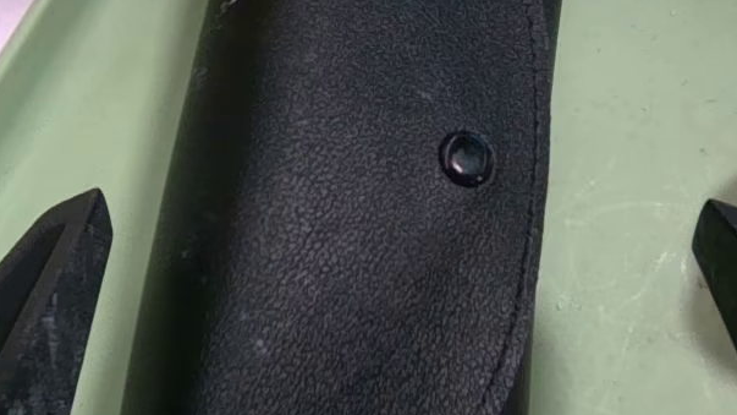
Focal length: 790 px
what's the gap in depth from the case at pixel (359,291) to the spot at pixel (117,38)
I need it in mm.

48 mm.

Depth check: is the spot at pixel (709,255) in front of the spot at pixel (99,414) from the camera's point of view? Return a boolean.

True

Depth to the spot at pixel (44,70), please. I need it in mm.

171 mm.

